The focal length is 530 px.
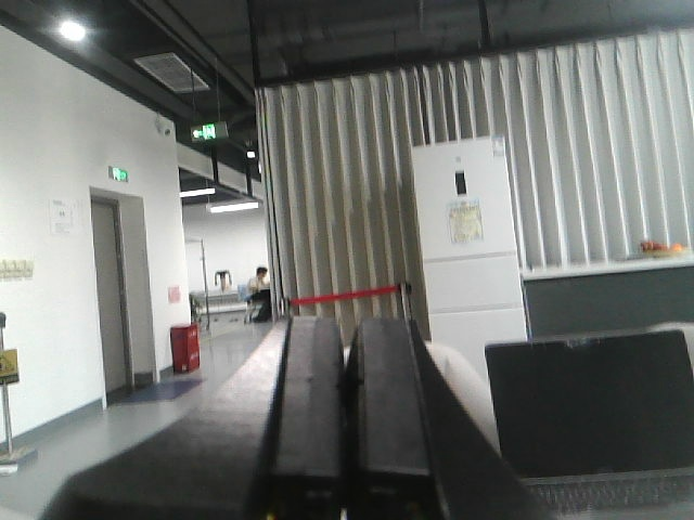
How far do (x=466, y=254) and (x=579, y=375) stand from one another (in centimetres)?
258.3

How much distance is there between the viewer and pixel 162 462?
0.068m

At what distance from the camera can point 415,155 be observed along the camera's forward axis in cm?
343.3

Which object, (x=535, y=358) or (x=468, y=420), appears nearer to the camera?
(x=468, y=420)

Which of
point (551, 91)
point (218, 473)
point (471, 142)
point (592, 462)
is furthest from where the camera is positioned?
point (551, 91)

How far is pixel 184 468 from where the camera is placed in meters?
0.067

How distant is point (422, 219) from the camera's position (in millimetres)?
3430

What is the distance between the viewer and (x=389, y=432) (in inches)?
3.05

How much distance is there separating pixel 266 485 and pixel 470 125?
13.953 feet

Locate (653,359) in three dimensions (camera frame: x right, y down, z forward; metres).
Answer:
(0.468, 0.189, 0.822)

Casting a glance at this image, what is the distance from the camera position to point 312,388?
0.292 ft

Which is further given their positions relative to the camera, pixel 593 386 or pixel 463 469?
pixel 593 386

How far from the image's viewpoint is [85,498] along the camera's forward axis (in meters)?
0.062

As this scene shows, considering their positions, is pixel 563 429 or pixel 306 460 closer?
pixel 306 460

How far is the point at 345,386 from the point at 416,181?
3.390 metres

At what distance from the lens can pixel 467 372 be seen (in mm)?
1187

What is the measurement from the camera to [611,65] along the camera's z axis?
3.941 m

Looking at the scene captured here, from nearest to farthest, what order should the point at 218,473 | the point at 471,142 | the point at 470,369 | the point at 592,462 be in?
the point at 218,473 → the point at 592,462 → the point at 470,369 → the point at 471,142

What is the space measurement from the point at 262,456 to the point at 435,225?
339.4cm

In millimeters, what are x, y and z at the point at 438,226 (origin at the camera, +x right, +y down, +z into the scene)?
(583, -57, 3411)

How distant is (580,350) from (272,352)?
0.846 metres

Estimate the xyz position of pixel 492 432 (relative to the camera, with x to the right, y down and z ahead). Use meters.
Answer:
(0.293, 0.398, 1.082)
